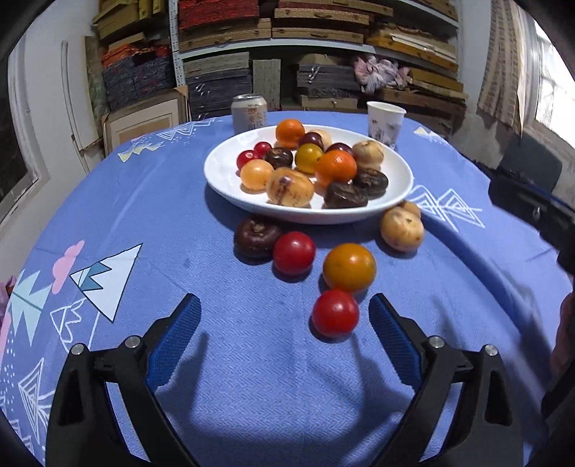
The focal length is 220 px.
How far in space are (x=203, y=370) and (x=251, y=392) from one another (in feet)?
0.111

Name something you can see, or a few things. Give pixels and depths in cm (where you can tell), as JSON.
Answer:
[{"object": "dark brown fruit", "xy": [256, 235], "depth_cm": 17.5}, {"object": "red tomato", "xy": [294, 252], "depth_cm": 15.4}, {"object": "desk", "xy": [251, 377], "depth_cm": 11.6}, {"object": "drink can", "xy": [249, 113], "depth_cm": 33.4}, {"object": "white plate", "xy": [223, 179]}, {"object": "orange fruit", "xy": [348, 267], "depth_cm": 13.9}]

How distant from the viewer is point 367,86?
3.195ft

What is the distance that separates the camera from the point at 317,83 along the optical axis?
1060 mm

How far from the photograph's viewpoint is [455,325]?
0.126m

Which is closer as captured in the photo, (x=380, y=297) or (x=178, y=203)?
(x=380, y=297)

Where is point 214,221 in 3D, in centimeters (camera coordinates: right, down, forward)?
(-7.2, -1.6, 22.1)

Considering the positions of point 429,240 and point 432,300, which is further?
point 429,240

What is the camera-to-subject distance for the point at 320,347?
0.129 metres

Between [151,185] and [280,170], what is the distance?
0.223 metres

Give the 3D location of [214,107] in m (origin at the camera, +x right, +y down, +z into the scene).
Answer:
(-0.422, -0.790, 1.134)

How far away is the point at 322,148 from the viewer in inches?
11.03

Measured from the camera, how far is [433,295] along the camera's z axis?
5.87 inches

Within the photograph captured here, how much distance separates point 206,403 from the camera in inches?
3.96

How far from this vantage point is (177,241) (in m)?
0.202

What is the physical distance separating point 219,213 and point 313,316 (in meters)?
0.152

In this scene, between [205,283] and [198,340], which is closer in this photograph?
[198,340]

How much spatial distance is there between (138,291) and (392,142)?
436mm
